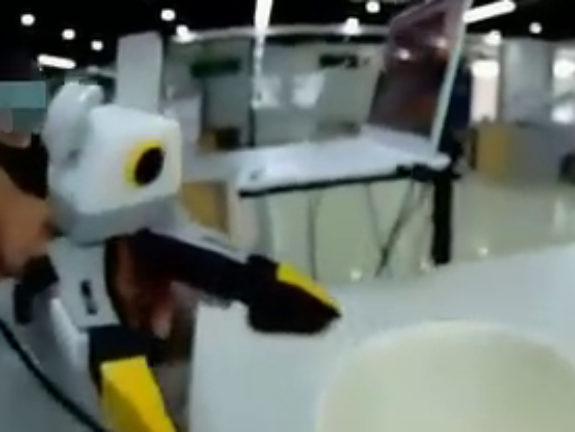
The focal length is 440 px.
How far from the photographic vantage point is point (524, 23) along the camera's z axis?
500.3cm

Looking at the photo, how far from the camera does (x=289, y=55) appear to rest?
20.378 feet

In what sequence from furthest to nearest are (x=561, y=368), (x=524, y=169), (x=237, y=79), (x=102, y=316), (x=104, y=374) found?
(x=237, y=79) > (x=524, y=169) > (x=102, y=316) > (x=104, y=374) > (x=561, y=368)

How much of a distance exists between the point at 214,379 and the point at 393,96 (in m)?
0.525

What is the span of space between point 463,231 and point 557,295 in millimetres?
3160

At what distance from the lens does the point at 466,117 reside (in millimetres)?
5634

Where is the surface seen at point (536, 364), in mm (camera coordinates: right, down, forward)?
(60, 37, 92)

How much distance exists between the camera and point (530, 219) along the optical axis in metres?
3.559

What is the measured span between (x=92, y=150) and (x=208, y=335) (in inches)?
11.82

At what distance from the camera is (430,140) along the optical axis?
0.521 metres

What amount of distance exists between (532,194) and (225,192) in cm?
405.5

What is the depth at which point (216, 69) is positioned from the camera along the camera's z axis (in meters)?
6.398

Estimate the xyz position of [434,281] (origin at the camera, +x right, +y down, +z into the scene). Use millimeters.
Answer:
(187, 84, 535)

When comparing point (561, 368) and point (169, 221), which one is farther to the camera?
point (169, 221)

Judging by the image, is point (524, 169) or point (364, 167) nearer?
point (364, 167)

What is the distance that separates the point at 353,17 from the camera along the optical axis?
594.1 centimetres

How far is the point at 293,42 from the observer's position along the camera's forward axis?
20.243 ft

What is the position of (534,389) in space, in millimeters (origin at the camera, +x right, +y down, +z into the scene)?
(59, 44, 90)

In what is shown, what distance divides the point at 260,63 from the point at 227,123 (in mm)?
999

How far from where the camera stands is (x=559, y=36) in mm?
4702

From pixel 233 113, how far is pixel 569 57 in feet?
15.774

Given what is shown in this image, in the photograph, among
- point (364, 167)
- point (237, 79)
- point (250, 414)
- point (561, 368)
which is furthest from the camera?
point (237, 79)

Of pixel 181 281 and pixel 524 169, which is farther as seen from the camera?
pixel 524 169
